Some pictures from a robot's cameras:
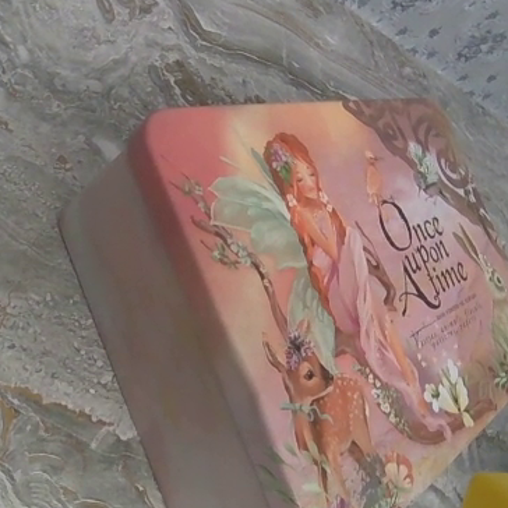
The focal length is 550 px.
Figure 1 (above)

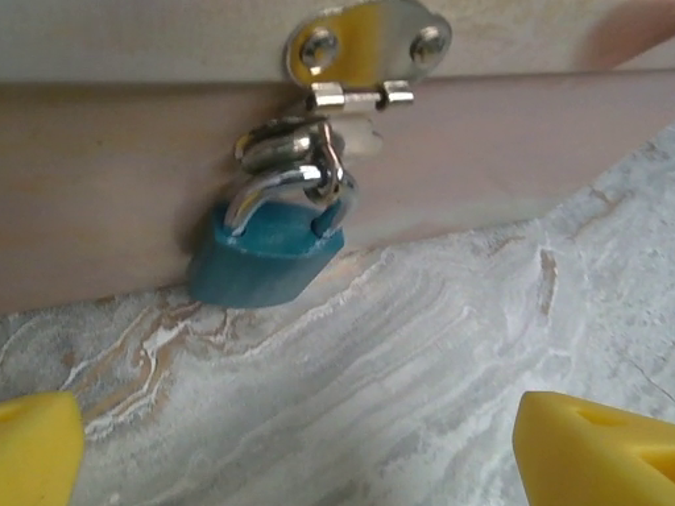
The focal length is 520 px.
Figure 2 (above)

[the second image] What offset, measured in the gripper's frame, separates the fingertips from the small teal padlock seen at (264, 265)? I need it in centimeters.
left 0.6, up 2.4 and forward 1.5
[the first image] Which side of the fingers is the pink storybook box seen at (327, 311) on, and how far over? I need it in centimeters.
right 5.7
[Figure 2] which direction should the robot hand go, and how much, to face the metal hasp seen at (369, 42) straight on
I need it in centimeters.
right 0.8 and up 6.5
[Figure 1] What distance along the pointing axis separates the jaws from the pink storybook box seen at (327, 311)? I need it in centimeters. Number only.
13.0
